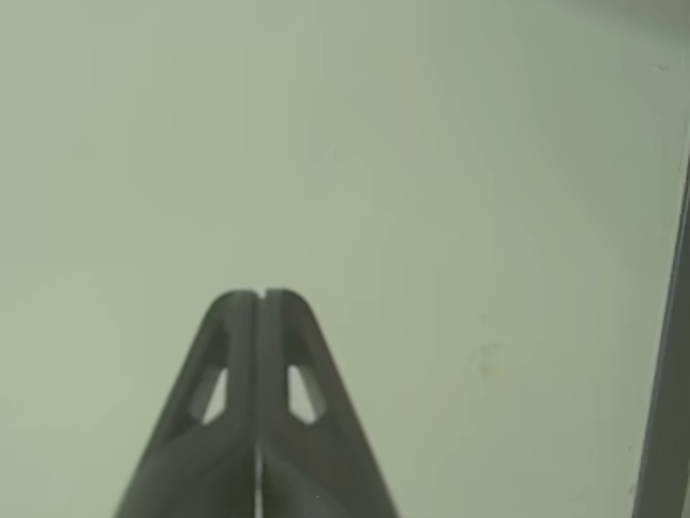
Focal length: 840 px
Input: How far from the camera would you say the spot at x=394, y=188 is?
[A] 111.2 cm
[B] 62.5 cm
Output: B
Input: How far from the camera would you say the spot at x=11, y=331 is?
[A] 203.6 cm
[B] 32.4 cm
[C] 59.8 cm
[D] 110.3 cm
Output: C
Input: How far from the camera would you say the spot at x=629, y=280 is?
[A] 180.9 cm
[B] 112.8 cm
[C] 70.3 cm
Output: C
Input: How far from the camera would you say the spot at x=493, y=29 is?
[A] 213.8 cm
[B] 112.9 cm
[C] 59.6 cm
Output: C
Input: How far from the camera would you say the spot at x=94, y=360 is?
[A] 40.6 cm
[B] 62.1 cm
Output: B
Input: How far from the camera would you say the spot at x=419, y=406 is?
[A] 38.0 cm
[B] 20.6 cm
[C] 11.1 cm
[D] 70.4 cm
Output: D
